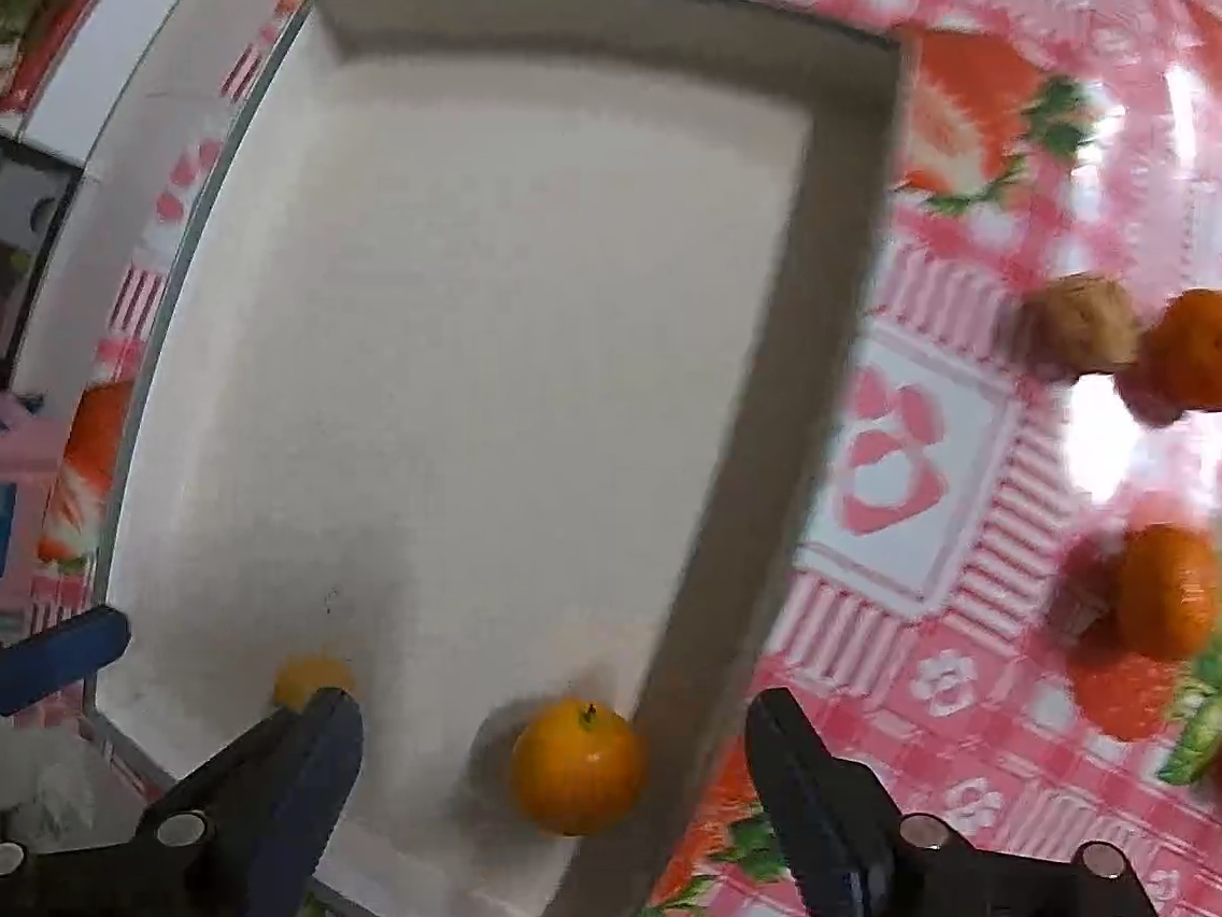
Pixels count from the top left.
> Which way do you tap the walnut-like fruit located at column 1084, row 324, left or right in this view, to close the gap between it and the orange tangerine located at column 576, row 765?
Left
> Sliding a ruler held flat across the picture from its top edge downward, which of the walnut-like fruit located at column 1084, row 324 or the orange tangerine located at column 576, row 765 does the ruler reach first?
The walnut-like fruit
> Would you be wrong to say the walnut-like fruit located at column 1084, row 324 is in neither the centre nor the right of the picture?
Yes
